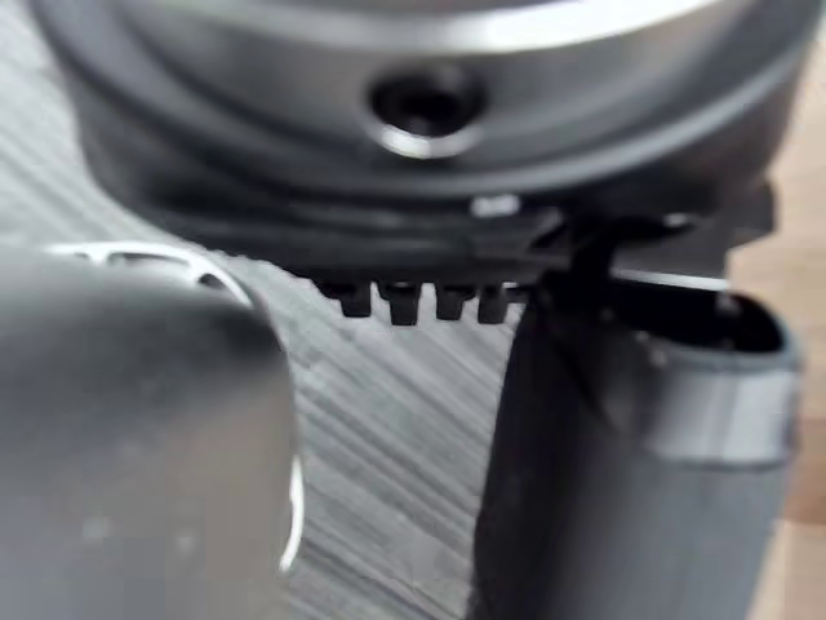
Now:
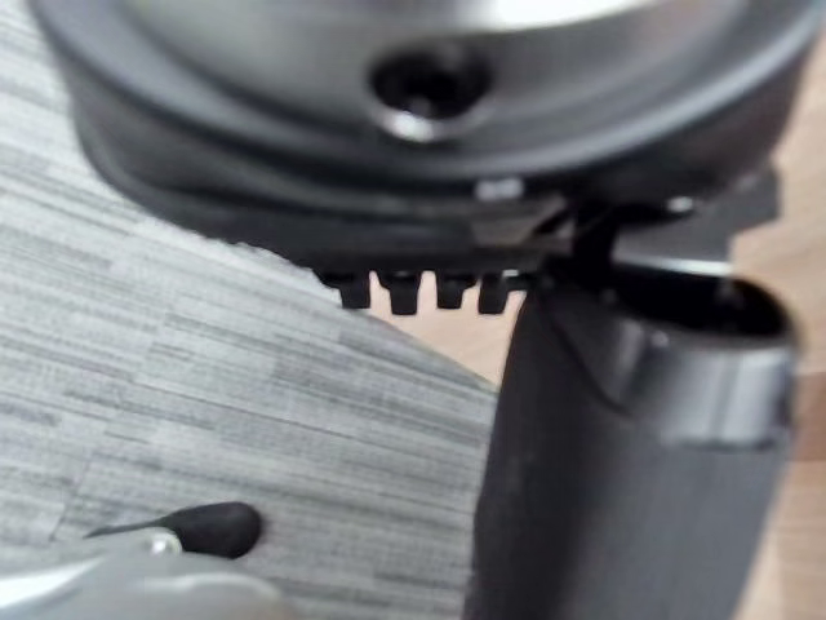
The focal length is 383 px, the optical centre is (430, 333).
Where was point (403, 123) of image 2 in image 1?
moved
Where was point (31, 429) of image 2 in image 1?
hidden
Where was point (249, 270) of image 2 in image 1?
hidden
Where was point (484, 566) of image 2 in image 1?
on the gripper
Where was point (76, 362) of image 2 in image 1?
hidden
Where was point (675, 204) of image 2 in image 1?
moved
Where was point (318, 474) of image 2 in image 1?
[468, 379]
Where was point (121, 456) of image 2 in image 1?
hidden
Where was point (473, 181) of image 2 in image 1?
moved
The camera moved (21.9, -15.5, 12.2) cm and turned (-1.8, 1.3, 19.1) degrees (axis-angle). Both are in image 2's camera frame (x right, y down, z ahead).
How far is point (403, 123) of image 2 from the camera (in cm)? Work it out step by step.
Same point in image 1: it moved, so can't triangulate
Estimated depth ≈ 4.5 cm
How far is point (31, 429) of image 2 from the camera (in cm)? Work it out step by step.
Same point in image 1: hidden, so can't triangulate
Estimated depth ≈ 42.2 cm
